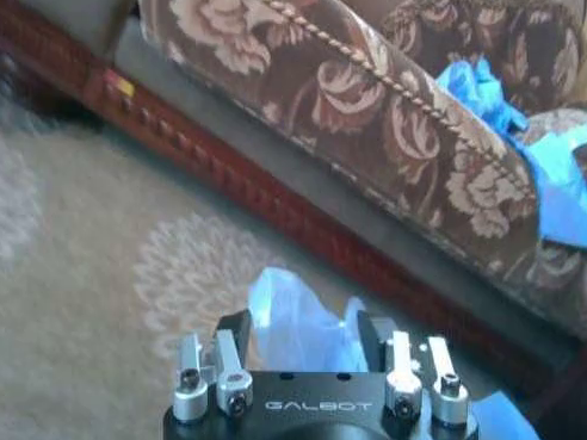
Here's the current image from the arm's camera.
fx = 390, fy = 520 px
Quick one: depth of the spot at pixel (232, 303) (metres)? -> Approximately 0.798 metres.
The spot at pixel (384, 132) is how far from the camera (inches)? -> Approximately 30.4 inches.
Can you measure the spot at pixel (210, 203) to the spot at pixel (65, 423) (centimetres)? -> Approximately 54.7 centimetres.
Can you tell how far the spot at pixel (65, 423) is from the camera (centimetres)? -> Approximately 48.2 centimetres.
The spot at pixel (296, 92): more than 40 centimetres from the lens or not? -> Yes.
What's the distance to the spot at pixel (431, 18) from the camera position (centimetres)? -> Approximately 131.3 centimetres.
